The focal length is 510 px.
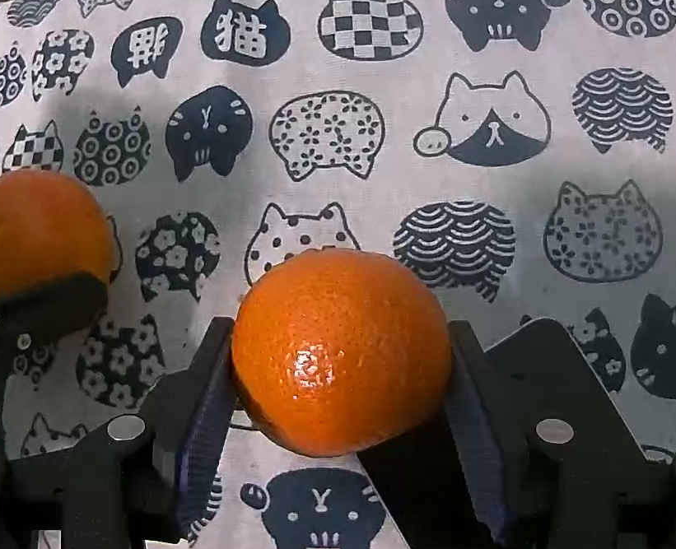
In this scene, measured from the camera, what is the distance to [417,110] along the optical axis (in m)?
0.176

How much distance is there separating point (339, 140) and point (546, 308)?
94 mm

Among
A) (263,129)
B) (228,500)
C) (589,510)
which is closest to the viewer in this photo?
(589,510)

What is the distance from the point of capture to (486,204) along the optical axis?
0.547 ft

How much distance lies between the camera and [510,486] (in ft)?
0.235

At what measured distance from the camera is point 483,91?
0.561ft

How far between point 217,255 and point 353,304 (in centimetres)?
9.5

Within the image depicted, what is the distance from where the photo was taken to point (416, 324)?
0.322 ft

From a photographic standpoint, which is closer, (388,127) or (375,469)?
(375,469)

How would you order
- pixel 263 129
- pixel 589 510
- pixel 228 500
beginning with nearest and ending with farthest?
pixel 589 510, pixel 228 500, pixel 263 129

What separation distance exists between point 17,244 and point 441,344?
0.133m

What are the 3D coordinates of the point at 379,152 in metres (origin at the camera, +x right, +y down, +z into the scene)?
(0.015, -0.043, 0.178)

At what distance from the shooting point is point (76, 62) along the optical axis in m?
0.202

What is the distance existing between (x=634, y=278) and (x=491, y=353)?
0.184 ft

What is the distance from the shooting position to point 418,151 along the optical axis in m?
0.175

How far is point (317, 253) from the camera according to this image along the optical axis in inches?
4.35

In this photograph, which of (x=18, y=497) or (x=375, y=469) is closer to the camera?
(x=18, y=497)

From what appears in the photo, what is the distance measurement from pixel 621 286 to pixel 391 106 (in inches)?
4.09

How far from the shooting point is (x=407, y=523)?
5.42 inches

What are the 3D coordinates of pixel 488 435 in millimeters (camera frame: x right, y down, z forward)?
(26, 28, 82)

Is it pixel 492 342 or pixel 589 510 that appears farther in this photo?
pixel 492 342

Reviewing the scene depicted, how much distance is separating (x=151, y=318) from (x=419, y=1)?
0.520 ft

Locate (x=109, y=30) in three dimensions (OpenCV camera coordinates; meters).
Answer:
(-0.108, -0.111, 0.200)
